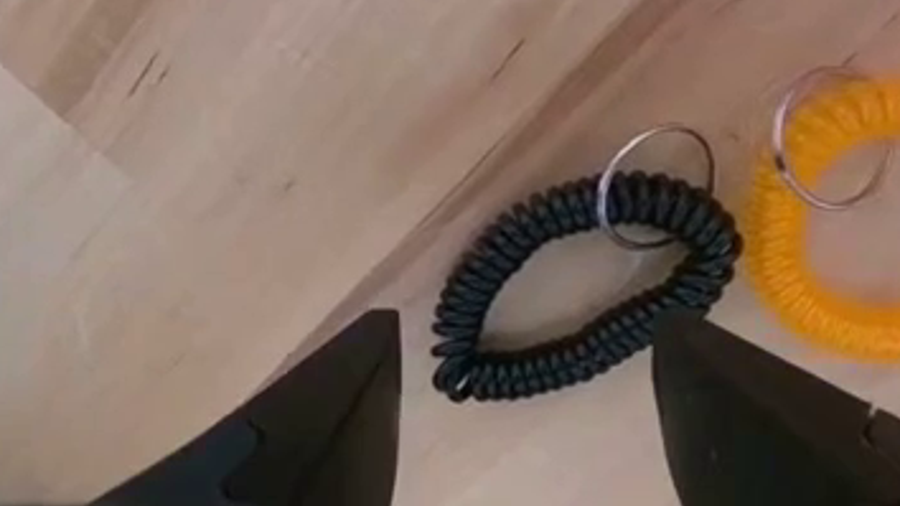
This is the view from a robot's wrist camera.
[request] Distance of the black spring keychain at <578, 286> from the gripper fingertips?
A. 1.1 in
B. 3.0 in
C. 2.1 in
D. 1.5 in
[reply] C
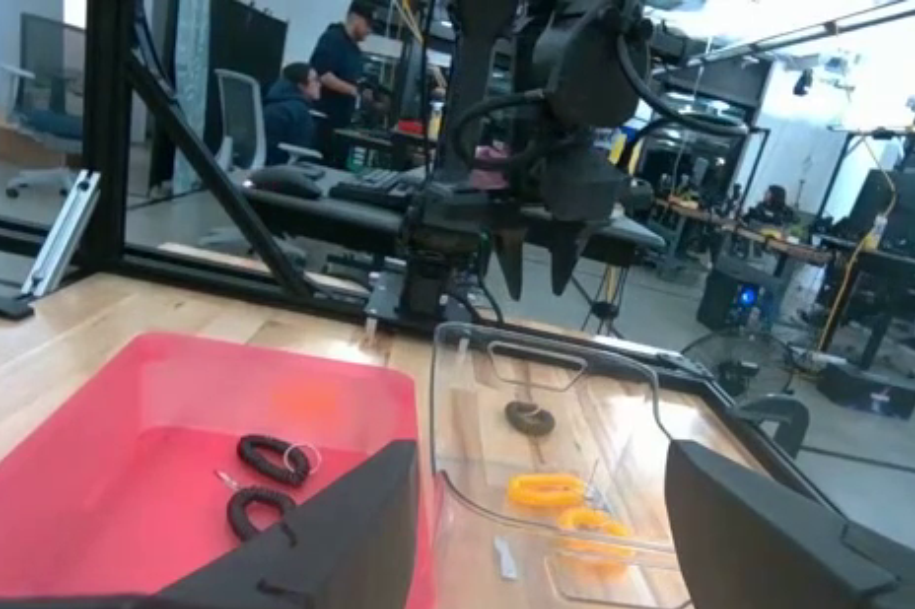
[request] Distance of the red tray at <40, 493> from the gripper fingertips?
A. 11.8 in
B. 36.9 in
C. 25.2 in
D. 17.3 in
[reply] A
